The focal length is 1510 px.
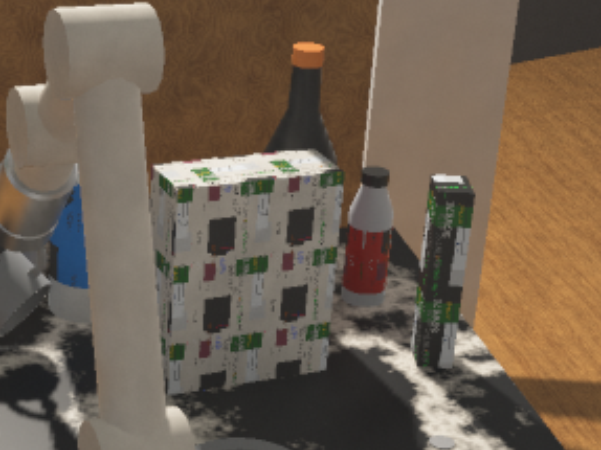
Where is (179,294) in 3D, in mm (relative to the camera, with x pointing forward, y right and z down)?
(1394, -112, 64)

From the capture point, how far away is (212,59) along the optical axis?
1.908 meters

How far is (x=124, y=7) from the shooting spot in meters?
1.089

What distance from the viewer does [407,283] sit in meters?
1.712

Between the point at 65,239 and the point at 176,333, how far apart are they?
0.626 ft

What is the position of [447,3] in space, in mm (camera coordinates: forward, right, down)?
(2934, 279, -424)

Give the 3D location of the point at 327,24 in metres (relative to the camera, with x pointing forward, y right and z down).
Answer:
(1.928, 0.034, -0.254)

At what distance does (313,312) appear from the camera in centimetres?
147.1

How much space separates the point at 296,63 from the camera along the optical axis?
1474 millimetres

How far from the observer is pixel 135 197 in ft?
3.568

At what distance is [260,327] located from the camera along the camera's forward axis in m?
1.450

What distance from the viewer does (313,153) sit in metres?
1.462

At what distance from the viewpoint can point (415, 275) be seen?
5.692 feet
